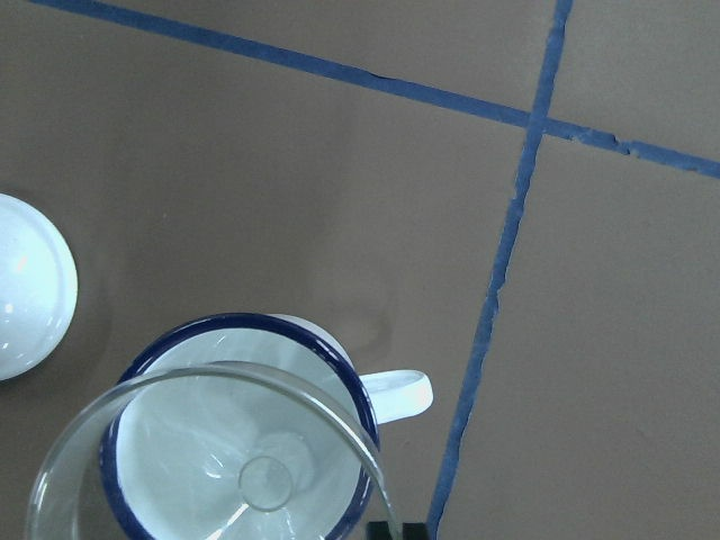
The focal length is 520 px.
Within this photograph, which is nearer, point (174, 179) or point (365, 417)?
point (365, 417)

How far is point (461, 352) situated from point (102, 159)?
0.779 ft

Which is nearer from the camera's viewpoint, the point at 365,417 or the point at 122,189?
the point at 365,417

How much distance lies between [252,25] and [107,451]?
0.786 ft

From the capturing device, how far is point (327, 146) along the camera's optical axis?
1.000 ft

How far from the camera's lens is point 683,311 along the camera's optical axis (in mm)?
307

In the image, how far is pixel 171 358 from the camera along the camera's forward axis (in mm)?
200

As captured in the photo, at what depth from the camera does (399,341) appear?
0.305m

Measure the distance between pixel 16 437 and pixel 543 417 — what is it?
30.7cm

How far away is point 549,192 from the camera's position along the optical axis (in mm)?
307

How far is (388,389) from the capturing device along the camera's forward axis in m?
0.234

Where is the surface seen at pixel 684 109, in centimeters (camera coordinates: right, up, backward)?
(19.2, 9.6, -30.8)

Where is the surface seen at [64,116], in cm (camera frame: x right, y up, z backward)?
(-17.2, 9.1, -30.3)

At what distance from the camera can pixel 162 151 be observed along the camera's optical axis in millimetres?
303

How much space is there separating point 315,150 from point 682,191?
218 mm

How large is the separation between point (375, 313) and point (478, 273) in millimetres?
65

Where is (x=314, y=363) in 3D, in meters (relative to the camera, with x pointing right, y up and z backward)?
(-0.018, -0.036, -0.203)

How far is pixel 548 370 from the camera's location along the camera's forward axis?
0.306 metres

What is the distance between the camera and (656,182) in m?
0.307

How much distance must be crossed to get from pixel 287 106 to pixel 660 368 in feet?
0.879
